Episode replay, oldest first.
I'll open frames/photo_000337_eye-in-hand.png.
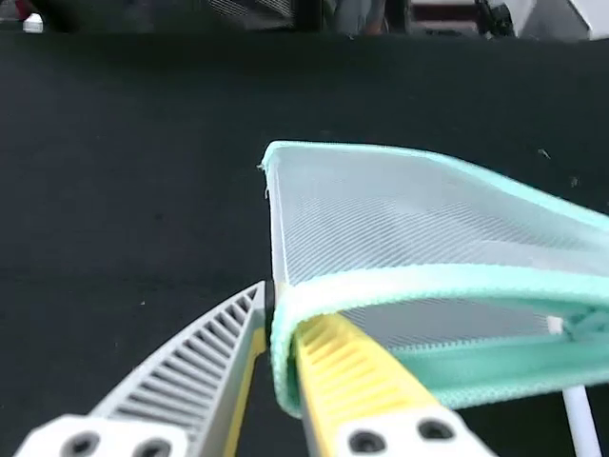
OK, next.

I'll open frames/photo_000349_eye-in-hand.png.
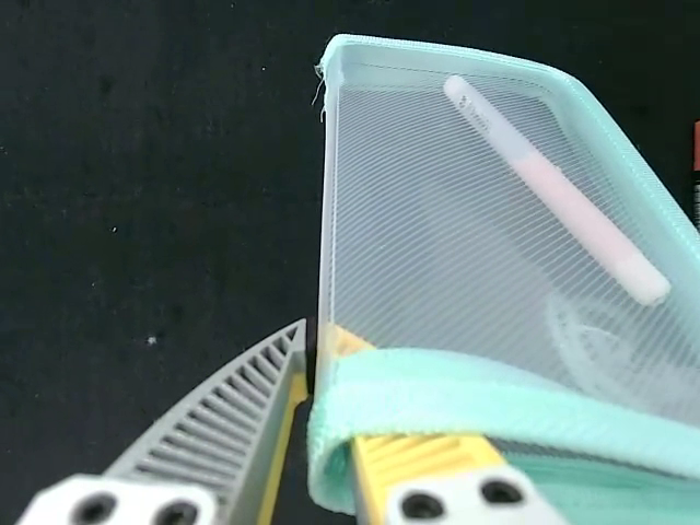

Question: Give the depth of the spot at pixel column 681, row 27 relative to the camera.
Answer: It's 249 mm away.

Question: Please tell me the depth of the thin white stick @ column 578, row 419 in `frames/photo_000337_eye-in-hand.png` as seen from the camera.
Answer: About 253 mm.

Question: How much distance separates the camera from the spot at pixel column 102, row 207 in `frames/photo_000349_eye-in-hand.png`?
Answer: It's 246 mm away.

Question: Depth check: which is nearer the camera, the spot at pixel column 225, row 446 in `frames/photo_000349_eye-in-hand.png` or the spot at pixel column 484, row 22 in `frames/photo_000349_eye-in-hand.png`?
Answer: The spot at pixel column 225, row 446 in `frames/photo_000349_eye-in-hand.png`, it seems.

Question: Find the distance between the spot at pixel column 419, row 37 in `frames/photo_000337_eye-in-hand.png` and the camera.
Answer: I'd estimate 462 mm.

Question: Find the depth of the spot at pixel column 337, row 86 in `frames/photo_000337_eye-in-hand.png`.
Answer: The camera is 420 mm from the spot at pixel column 337, row 86 in `frames/photo_000337_eye-in-hand.png`.

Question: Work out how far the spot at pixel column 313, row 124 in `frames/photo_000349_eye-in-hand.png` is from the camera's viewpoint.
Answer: It's roughly 247 mm from the lens.

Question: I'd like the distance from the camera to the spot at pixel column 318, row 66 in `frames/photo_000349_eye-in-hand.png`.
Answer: Around 246 mm.

